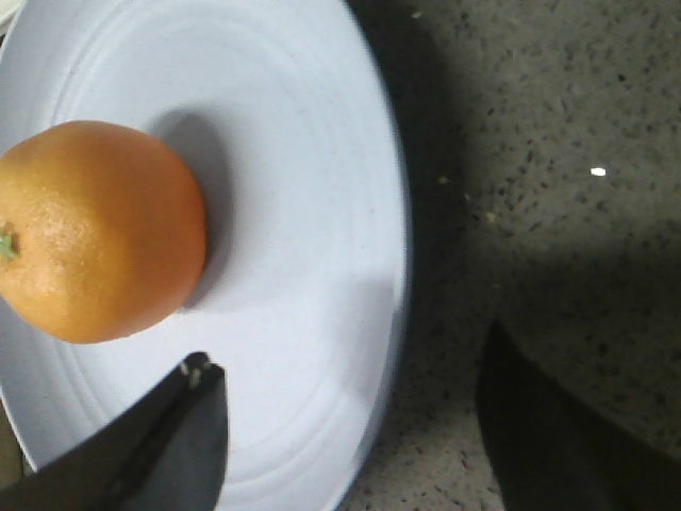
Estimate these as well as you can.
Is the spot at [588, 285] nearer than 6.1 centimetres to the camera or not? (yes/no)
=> no
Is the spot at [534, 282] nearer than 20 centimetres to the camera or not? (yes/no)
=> yes
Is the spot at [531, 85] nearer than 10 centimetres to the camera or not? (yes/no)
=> no
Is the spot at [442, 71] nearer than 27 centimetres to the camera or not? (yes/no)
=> yes
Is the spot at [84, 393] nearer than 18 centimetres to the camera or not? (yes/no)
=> no
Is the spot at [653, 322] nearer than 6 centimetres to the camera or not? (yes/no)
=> no
